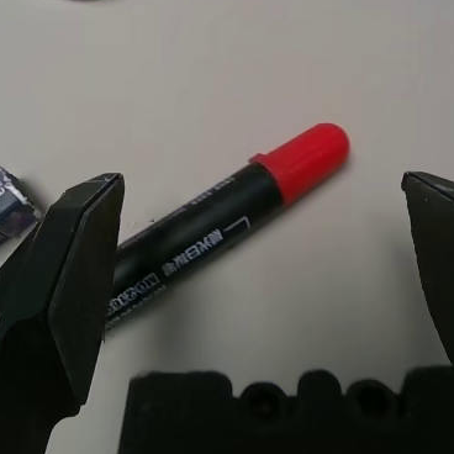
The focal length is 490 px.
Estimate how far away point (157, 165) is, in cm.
16.9
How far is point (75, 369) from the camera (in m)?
0.088
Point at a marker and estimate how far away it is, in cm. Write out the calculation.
Location: (221, 220)
Opposite edges: (201, 194), (235, 244)
Size in the image = √((235 - 201)² + (244 - 194)²) = 60 px
Physical size ≈ 1.9 cm
Distance from the camera = focal length × physical size / size in the image = 490 × 1.9 / 60 = 15.5 cm
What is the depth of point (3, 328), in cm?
7.4
